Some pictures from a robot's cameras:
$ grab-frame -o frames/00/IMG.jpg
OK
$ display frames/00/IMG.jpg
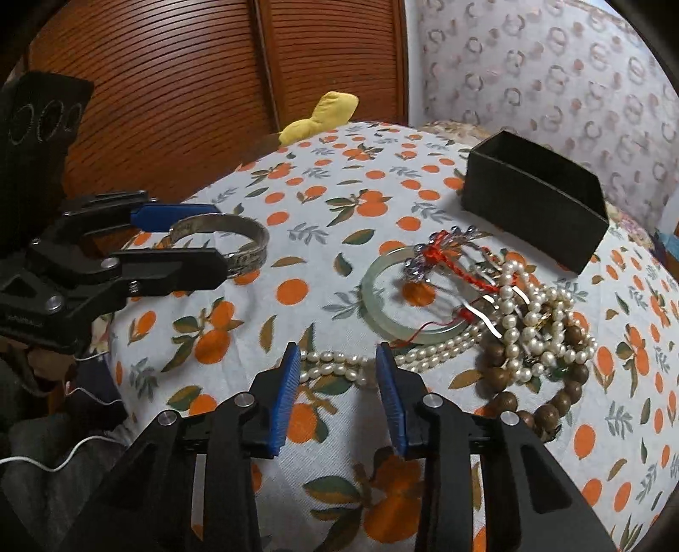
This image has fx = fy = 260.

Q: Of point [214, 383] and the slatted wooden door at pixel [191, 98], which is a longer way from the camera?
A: The slatted wooden door at pixel [191, 98].
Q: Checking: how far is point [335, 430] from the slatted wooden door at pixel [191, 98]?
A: 83.4 centimeters.
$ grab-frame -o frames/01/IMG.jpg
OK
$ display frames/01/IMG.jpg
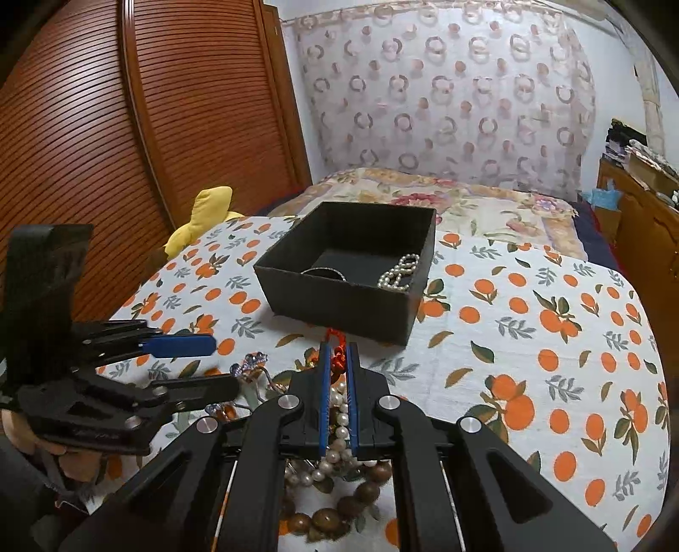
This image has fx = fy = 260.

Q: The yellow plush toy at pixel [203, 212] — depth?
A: 56.7 centimeters.
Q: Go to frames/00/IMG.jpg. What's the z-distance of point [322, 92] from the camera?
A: 76.0 centimeters.
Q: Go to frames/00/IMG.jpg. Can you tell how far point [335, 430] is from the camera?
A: 11.1 centimeters.
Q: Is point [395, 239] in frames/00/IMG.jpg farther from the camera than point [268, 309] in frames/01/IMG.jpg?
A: No.
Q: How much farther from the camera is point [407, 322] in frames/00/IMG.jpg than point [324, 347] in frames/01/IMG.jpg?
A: 3.0 centimeters.
